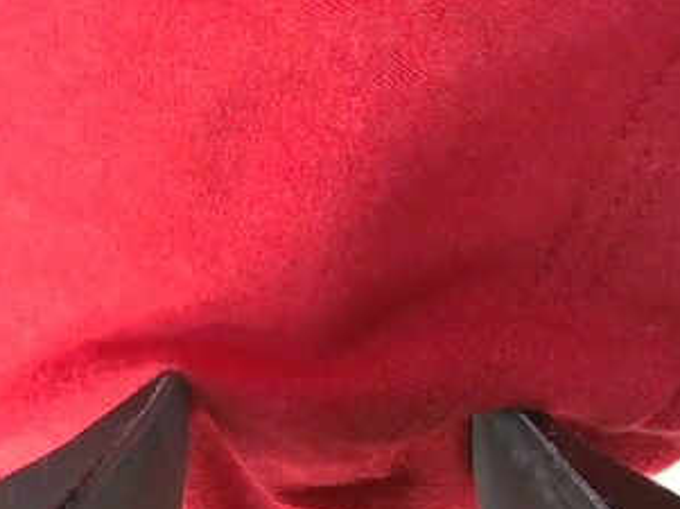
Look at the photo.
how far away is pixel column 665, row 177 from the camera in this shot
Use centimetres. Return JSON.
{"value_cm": 11.1}
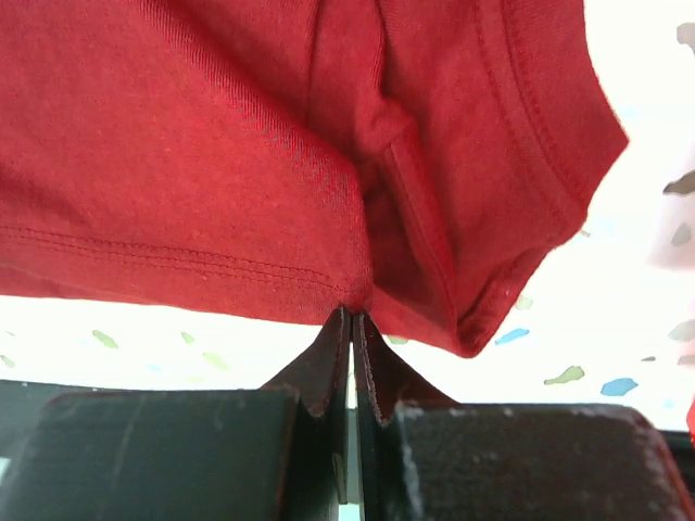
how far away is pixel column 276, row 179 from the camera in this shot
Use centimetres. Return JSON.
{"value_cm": 13.3}
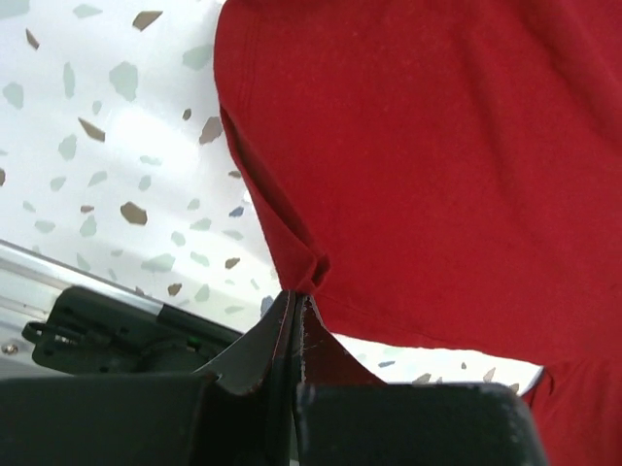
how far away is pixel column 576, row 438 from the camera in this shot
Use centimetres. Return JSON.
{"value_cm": 43.1}
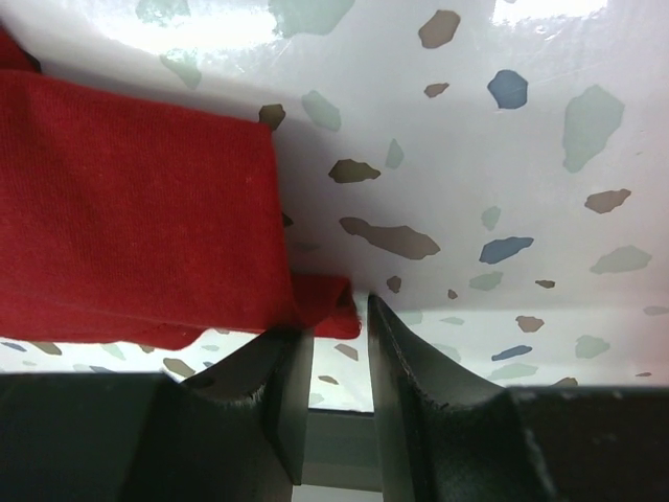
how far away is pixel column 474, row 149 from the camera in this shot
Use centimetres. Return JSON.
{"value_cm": 10.1}
